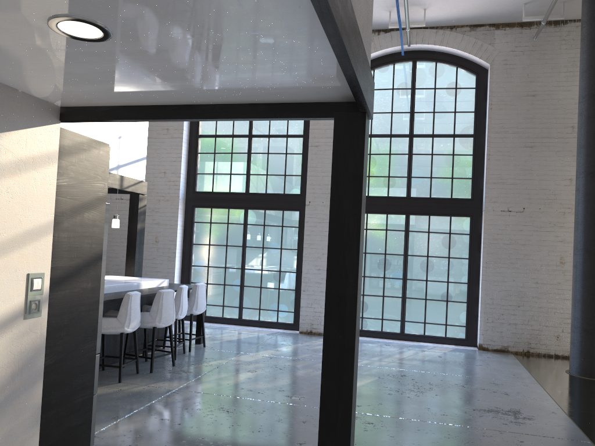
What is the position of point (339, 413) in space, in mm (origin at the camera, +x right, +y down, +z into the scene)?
(203, 878, 2480)

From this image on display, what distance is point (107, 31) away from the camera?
1.91 meters

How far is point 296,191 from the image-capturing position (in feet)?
31.5

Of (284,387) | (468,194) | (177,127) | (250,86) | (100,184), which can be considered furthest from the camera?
(177,127)

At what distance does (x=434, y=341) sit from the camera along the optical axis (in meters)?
8.85

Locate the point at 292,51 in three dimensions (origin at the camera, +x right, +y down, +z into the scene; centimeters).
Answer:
(-2, -71, 202)

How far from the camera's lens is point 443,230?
29.4 feet

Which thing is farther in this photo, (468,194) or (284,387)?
(468,194)

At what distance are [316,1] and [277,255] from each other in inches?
327

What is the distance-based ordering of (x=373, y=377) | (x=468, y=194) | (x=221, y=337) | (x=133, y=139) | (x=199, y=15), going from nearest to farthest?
(x=199, y=15) → (x=373, y=377) → (x=133, y=139) → (x=221, y=337) → (x=468, y=194)

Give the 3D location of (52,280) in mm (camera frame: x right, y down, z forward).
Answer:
(-1517, 305, 3192)

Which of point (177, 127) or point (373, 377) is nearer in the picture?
point (373, 377)

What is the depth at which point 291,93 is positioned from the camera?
258 cm

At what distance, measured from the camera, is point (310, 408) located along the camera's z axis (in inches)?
192

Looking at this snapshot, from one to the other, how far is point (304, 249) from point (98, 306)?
575cm

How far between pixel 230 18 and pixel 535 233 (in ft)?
25.4

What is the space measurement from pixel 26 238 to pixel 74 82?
925 millimetres

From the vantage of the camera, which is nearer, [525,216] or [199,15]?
[199,15]

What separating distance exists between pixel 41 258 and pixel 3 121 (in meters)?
0.79

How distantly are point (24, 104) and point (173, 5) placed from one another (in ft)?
5.12

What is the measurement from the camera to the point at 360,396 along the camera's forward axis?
5379mm

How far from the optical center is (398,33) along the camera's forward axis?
29.4 ft

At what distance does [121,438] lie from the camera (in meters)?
3.91
